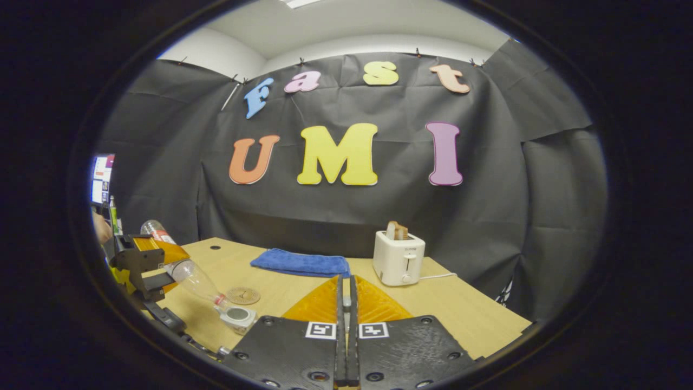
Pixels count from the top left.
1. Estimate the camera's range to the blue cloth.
580mm.
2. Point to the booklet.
Booklet not found.
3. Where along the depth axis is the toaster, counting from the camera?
428mm.
